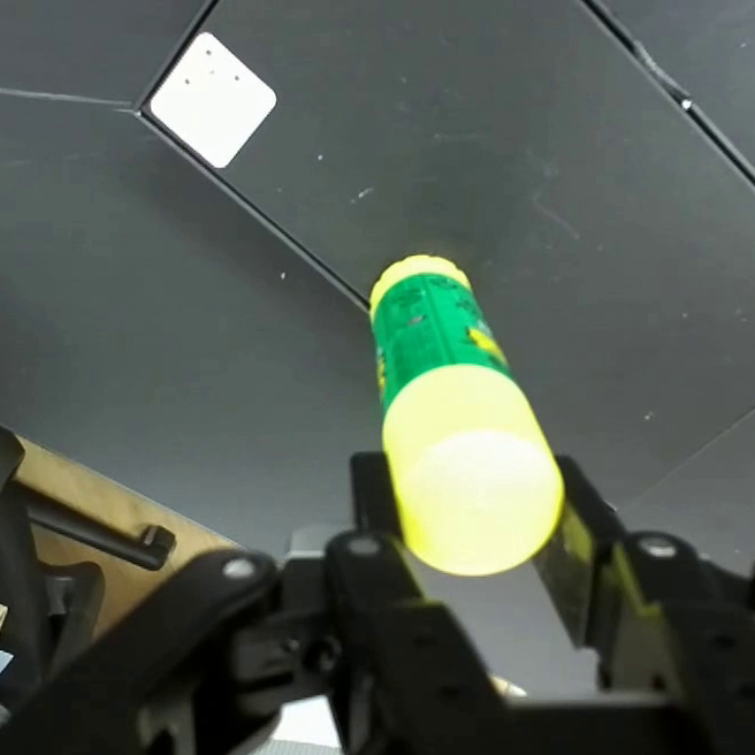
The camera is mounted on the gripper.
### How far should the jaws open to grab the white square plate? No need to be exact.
About 3 cm

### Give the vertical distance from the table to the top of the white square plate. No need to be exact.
About 8 cm

